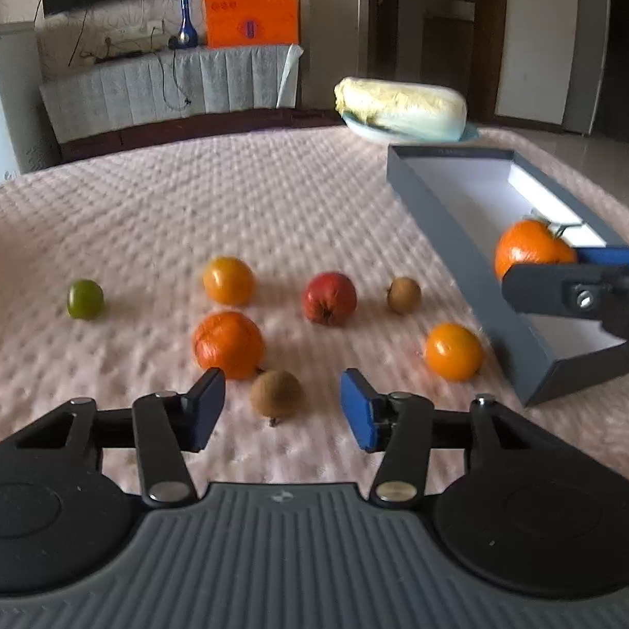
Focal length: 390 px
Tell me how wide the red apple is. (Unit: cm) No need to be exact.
3 cm, roughly.
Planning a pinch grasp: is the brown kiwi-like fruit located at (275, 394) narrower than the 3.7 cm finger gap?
yes
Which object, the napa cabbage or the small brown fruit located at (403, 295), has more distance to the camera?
The napa cabbage, by depth.
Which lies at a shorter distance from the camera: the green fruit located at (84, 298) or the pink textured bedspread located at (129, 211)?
The green fruit.
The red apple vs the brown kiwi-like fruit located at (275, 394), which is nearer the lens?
The brown kiwi-like fruit sits closer.
